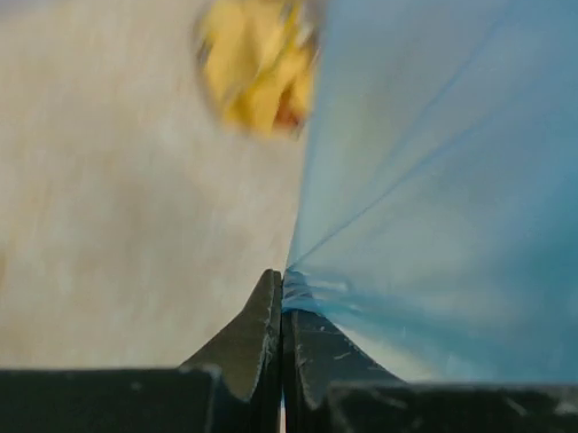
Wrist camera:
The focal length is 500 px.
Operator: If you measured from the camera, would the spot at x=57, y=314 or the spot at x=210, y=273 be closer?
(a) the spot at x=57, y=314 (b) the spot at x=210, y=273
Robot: a
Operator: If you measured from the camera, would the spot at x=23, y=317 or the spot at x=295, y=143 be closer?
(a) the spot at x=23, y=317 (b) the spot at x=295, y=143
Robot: a
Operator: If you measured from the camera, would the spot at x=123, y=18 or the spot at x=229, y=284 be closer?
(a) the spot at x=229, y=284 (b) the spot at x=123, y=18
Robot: a
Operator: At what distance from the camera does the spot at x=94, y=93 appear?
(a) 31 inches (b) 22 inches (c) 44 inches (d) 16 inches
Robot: b
